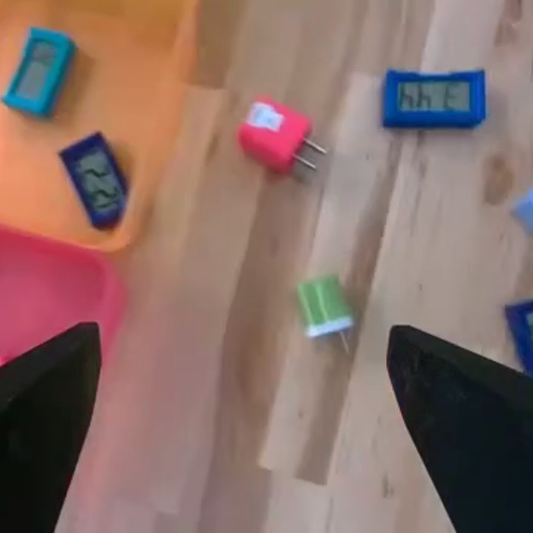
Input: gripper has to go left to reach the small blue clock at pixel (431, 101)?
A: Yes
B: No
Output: B
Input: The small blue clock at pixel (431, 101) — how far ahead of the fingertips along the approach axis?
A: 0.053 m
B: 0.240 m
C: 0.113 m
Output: B
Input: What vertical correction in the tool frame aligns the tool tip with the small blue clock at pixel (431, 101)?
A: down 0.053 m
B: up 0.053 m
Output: B
